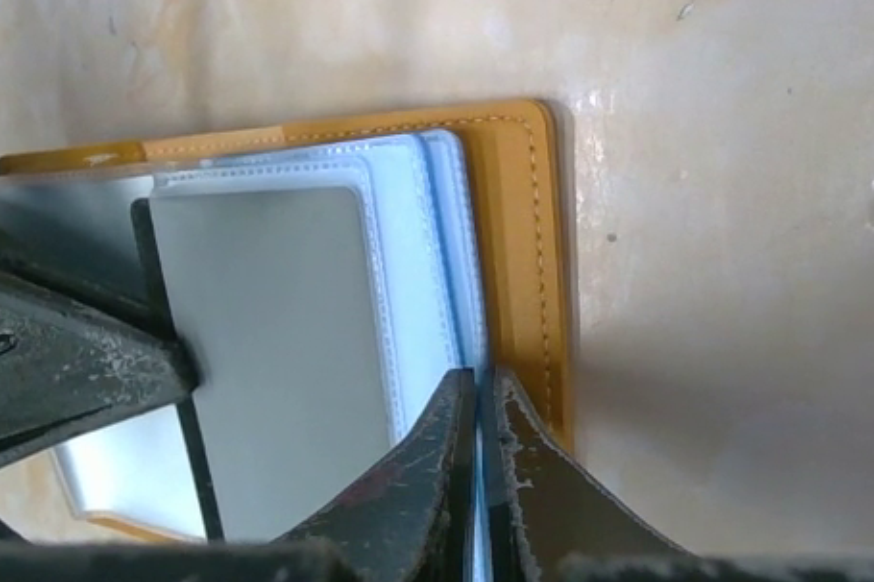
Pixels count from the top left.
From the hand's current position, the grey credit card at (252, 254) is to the left.
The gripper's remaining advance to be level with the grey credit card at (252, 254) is 2.8cm.
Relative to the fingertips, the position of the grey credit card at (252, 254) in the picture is higher.
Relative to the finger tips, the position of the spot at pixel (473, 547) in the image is lower.
